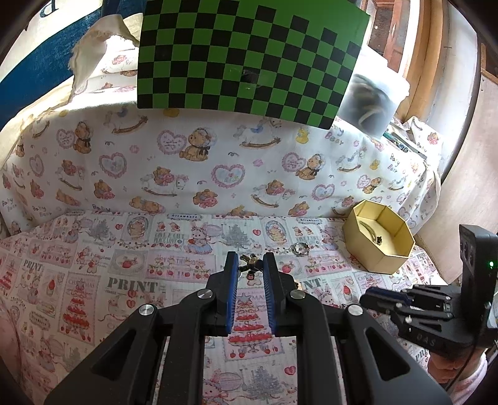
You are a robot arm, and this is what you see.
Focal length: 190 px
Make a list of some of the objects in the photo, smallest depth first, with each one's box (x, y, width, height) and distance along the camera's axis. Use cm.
1. translucent plastic container: [338, 49, 72, 89], 16.7 cm
2. silver ring: [290, 242, 20, 15], 22.9 cm
3. yellow hexagonal box: [343, 200, 72, 74], 25.5 cm

